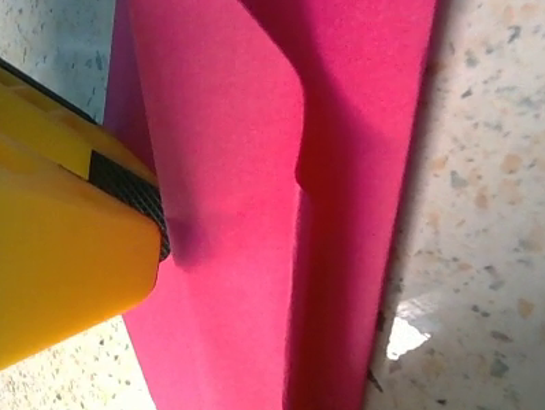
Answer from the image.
Which is closer to where the photo was taken from, the spot at pixel (482, 77) or the paper at (232, 119)?

the spot at pixel (482, 77)

distance from the paper at (232, 119) to the spot at pixel (226, 359)?

about 4.8 cm

Is it the spot at pixel (426, 248) or the spot at pixel (117, 80) that's farther from the camera?

the spot at pixel (117, 80)

Can you tell how far the spot at pixel (375, 47) is from the camera?

about 7.8 cm

Which is farther out, the spot at pixel (226, 359) or the spot at pixel (386, 74)?

the spot at pixel (226, 359)

Camera-to-spot at pixel (303, 300) range?

about 9.0 cm

I want to know how far the spot at pixel (426, 248) is from the spot at pixel (375, 47).

about 3.0 cm

Taking depth into account, what's the distance between the spot at pixel (386, 74) and the spot at pixel (303, 300)?

about 3.9 cm

